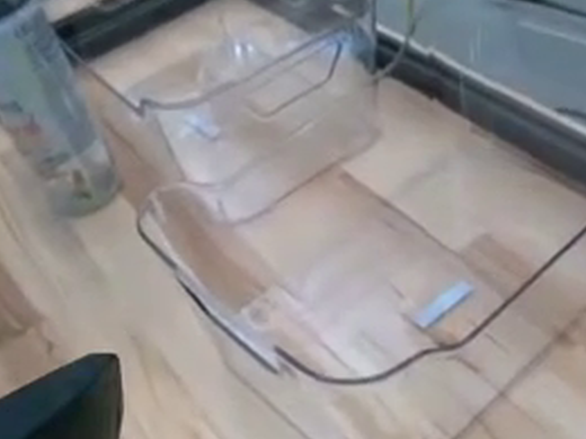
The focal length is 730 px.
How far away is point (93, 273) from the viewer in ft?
1.623

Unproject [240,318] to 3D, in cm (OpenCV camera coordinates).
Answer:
(-3.2, 6.0, 43.7)

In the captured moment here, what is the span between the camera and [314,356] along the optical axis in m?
0.406

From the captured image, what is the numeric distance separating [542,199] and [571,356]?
120 mm

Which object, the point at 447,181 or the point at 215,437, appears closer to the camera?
the point at 215,437

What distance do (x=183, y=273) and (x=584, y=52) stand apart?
0.271 metres

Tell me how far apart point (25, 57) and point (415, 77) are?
28.2 centimetres

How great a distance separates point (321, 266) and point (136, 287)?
12.3cm

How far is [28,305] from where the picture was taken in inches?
19.12

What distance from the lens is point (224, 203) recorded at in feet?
1.674

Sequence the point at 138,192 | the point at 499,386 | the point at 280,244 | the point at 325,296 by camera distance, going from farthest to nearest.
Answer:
the point at 138,192, the point at 280,244, the point at 325,296, the point at 499,386

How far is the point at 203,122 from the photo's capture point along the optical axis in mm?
453

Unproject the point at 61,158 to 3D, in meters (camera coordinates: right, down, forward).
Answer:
(-0.160, -0.042, 0.510)

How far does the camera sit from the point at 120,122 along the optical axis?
0.628 m

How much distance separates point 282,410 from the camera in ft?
1.259

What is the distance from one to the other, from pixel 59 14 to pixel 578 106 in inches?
21.33

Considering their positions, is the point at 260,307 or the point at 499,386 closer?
the point at 499,386

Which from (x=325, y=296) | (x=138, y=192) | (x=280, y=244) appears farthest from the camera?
(x=138, y=192)

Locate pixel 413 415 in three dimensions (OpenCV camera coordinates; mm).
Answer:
(61, 99, 366)

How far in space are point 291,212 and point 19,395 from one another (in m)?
0.413

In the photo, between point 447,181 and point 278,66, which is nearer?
point 278,66

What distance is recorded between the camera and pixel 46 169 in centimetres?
51.8

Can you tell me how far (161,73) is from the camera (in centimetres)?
67.4
